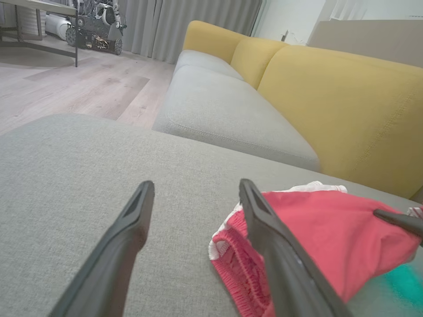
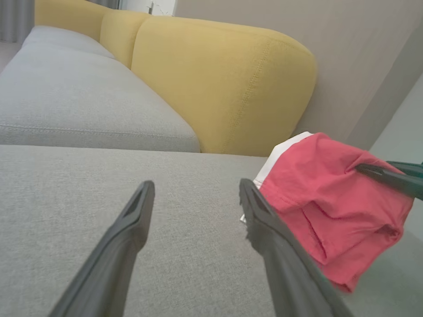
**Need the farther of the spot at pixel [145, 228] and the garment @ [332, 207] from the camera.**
the garment @ [332, 207]

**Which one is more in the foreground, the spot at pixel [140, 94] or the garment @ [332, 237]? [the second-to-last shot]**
the garment @ [332, 237]

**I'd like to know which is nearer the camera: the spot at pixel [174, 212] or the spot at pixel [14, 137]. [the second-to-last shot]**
the spot at pixel [174, 212]

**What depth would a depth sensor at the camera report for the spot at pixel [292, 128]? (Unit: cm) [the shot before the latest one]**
88.3 cm

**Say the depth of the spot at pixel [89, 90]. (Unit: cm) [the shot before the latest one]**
150.4 cm

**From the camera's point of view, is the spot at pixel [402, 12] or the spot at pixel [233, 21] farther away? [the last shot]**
the spot at pixel [233, 21]

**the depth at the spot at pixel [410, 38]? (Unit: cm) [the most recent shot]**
57.8 cm

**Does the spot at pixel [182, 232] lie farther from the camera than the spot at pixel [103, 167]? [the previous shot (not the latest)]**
no

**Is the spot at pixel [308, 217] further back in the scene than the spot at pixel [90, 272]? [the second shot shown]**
yes

